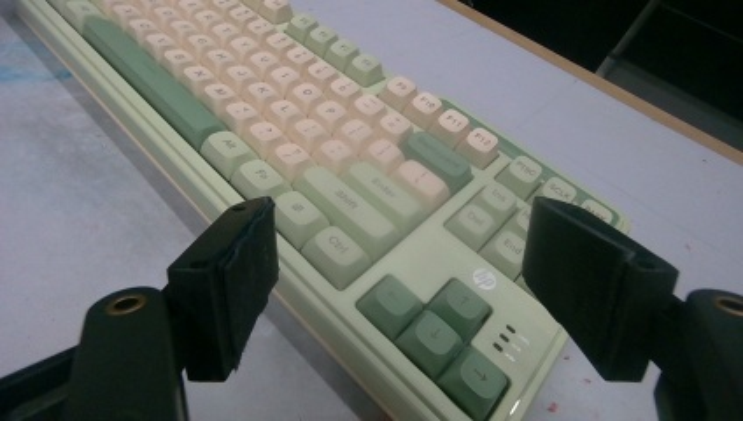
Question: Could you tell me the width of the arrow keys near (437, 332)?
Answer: Probably around 16 millimeters.

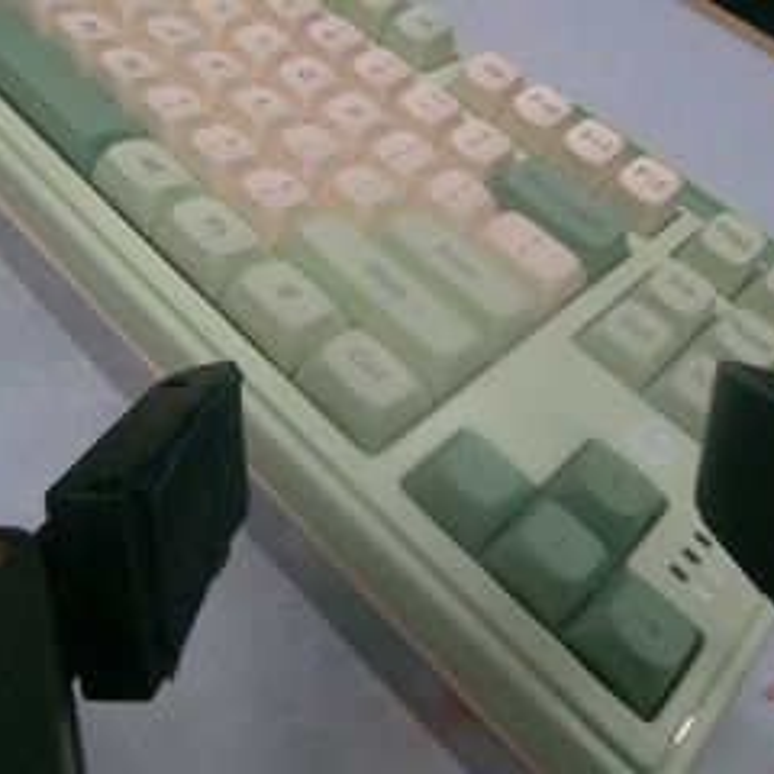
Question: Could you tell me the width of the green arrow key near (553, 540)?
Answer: Probably around 17 millimeters.

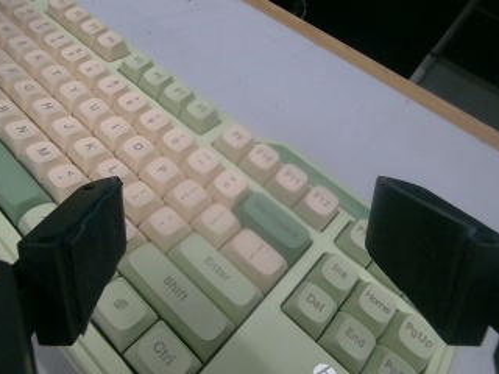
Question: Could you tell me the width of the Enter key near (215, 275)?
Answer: Probably around 15 millimeters.

